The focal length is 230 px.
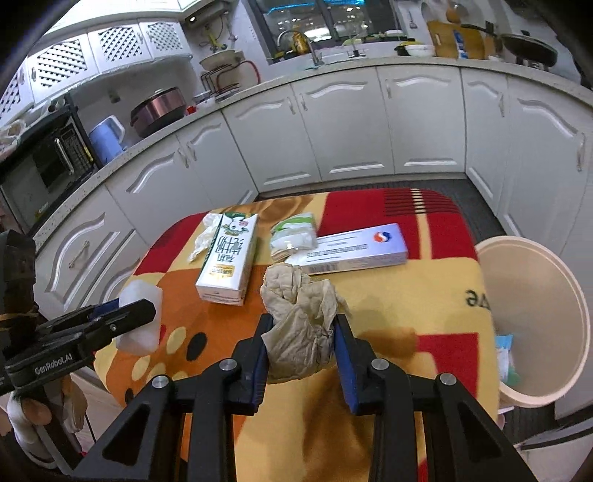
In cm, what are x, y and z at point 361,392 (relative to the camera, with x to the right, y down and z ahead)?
(2.1, 4.4, 6.7)

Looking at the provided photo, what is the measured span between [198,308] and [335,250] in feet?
0.587

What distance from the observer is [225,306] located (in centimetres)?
25.1

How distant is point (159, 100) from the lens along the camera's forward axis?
0.770 m

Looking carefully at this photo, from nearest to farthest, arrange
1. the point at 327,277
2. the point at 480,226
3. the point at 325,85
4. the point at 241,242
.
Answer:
the point at 327,277 < the point at 241,242 < the point at 480,226 < the point at 325,85

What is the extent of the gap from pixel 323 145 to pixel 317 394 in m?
1.307

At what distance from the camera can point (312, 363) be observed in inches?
3.70

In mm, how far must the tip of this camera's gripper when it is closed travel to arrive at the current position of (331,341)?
32

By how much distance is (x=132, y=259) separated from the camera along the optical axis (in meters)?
0.664

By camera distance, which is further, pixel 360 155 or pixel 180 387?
pixel 360 155

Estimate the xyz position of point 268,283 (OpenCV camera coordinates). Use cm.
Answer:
(-1.6, 1.0, 11.7)

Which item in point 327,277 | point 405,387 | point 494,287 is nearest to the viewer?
point 405,387

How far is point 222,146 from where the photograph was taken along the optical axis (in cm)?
115.2

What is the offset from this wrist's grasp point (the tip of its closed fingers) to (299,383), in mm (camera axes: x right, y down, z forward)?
(0, 60, 37)

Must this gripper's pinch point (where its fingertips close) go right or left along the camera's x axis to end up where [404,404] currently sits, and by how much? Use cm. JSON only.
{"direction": "right", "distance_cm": 3.0}

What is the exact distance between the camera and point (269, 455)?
0.127 meters

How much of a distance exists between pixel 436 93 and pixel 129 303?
1.392 meters

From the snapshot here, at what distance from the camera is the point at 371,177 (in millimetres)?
1282

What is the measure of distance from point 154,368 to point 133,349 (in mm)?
107

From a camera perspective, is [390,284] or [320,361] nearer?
[320,361]

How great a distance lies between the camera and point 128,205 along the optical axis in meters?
0.637

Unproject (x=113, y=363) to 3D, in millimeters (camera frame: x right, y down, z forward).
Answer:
(-276, 150, 234)

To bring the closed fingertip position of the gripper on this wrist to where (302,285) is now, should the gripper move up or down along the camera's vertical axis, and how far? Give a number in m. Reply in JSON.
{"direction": "up", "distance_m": 0.026}

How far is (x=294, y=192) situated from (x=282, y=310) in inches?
58.12

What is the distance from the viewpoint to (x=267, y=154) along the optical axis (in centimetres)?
130.9

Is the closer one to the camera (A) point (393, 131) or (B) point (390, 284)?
(B) point (390, 284)

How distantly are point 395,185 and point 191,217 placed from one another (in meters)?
1.165
